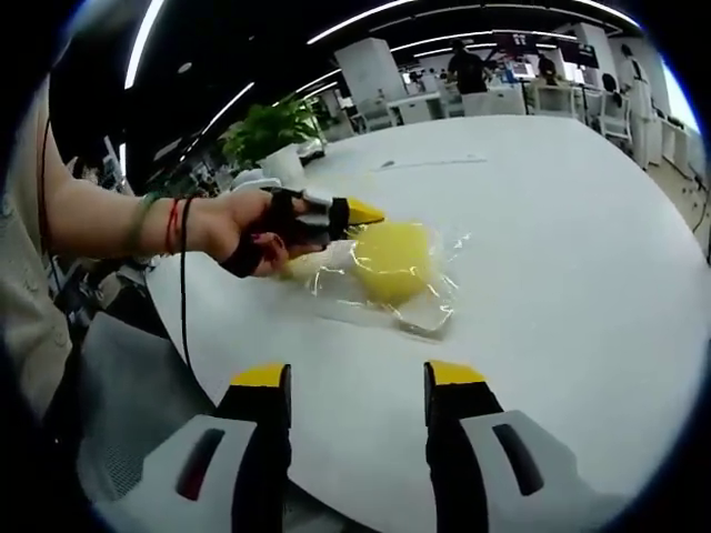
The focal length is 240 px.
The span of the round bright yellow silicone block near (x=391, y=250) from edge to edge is 75 millimetres.
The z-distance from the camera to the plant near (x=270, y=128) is 679 millimetres.
